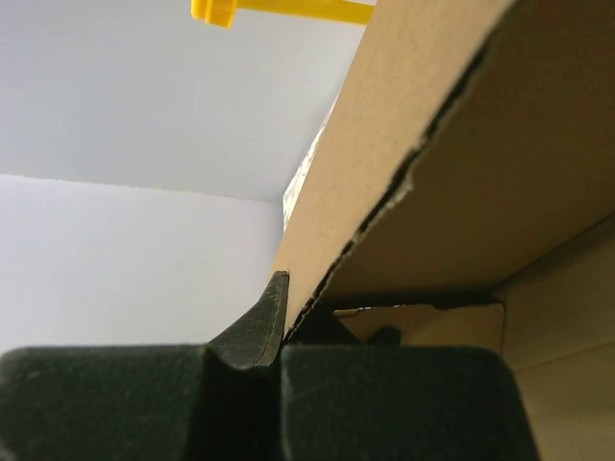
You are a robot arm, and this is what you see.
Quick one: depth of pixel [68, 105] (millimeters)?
647mm.
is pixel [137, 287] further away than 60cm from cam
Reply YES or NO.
YES.
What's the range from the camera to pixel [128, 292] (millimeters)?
768mm.
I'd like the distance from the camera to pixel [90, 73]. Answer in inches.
23.5in.
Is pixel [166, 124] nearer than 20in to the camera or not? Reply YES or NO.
NO.
